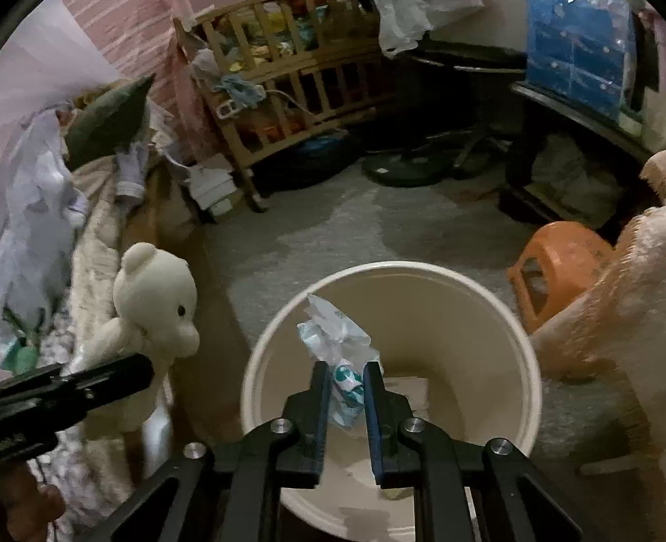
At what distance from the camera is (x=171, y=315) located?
0.122 metres

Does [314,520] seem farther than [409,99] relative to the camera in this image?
No

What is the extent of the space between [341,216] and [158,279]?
2.883 ft

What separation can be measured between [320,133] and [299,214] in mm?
350

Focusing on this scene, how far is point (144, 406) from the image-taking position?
4.48 inches

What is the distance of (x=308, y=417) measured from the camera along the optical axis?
7.8 cm

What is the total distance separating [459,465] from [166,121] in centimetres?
105.1

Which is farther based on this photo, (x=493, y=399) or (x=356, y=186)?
(x=356, y=186)

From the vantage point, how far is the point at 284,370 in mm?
287

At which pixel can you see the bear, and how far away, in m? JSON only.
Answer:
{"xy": [156, 304], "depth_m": 0.116}

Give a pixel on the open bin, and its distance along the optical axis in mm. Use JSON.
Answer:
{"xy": [477, 295], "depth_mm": 253}

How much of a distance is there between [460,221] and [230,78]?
0.884 m

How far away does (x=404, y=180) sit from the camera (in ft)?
3.210

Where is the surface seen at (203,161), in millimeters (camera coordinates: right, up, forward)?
(-614, 532, 1183)

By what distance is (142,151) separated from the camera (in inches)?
16.69

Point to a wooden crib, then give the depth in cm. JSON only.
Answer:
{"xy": [294, 65], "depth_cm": 80.3}

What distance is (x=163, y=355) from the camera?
127 mm

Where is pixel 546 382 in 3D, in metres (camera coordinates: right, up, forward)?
(0.473, -0.233, 0.458)

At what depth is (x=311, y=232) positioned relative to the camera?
948mm

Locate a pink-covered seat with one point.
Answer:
(638, 295)

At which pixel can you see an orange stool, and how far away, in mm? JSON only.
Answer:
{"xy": [555, 268], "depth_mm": 435}
